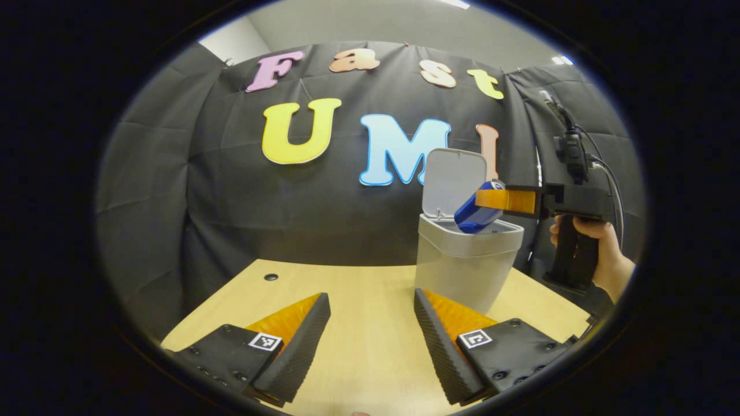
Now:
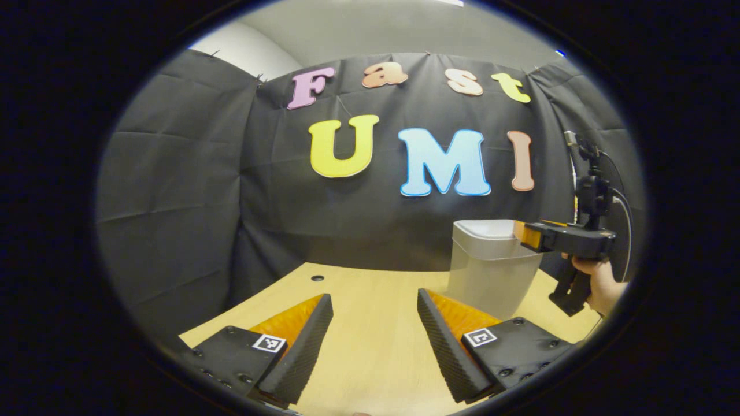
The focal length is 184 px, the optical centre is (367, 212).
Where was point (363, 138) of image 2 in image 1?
[322, 122]
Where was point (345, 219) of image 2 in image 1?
[298, 210]
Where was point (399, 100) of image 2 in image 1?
[366, 85]
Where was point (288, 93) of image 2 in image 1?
[249, 76]
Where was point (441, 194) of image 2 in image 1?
[403, 184]
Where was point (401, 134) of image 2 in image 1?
[364, 119]
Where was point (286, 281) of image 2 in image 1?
[238, 280]
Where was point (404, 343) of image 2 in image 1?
[379, 348]
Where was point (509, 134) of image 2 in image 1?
[477, 127]
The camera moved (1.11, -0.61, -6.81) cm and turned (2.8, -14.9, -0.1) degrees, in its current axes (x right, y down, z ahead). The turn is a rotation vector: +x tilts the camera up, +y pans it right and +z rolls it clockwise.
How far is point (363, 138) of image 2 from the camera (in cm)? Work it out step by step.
Match in image 1: (322, 122)
Lens distortion: too large to triangulate
Depth by eye ≈ 75.5 cm
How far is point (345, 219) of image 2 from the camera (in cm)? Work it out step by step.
Match in image 1: (298, 210)
Lens distortion: small
With the camera's turn undone = (298, 210) rotated by (-2.8, 14.9, 0.1) degrees = (349, 219)
Shift in x = 349 − 345 = 4 px, too small to triangulate
Depth by eye ≈ 81.7 cm
